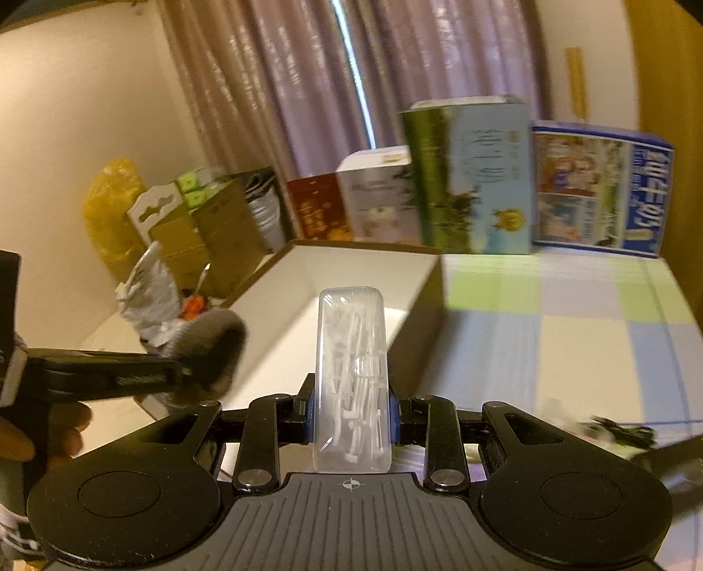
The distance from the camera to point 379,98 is 120.0 cm.
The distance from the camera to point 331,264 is 50.5 cm.
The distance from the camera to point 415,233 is 58.1 cm.
